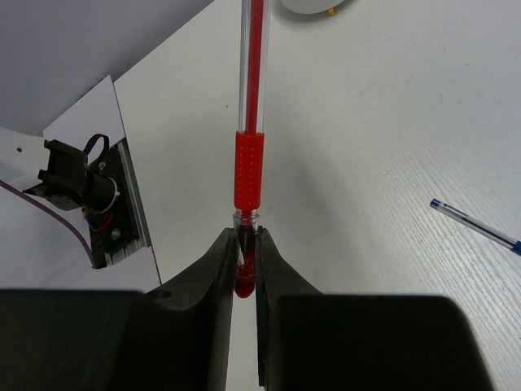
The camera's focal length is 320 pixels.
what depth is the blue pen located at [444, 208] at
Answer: around 34.3 cm
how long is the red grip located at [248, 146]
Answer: around 2.9 cm
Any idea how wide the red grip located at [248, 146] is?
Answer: around 1.0 cm
